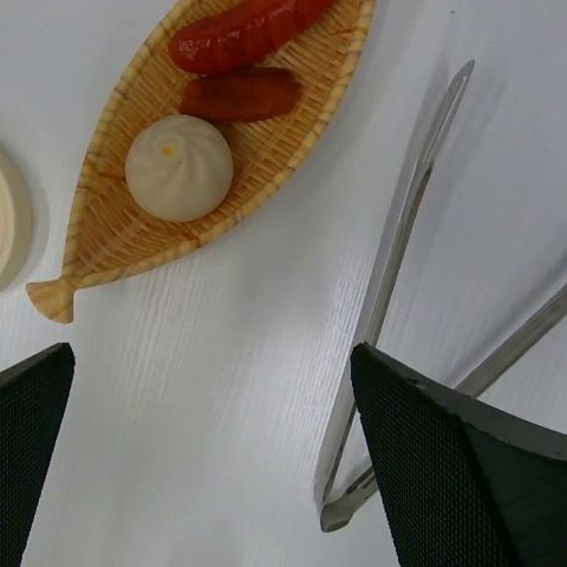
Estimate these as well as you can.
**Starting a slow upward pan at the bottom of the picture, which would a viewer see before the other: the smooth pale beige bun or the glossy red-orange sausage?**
the smooth pale beige bun

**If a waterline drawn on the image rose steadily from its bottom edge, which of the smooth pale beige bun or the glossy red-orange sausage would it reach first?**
the smooth pale beige bun

